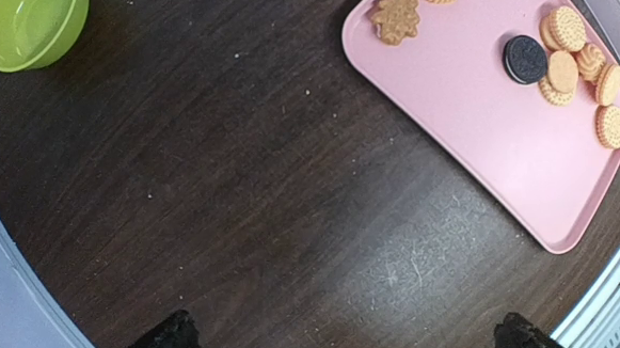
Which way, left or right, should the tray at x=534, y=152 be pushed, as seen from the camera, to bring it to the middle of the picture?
Left.
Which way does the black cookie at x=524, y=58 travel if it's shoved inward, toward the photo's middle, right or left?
Left.
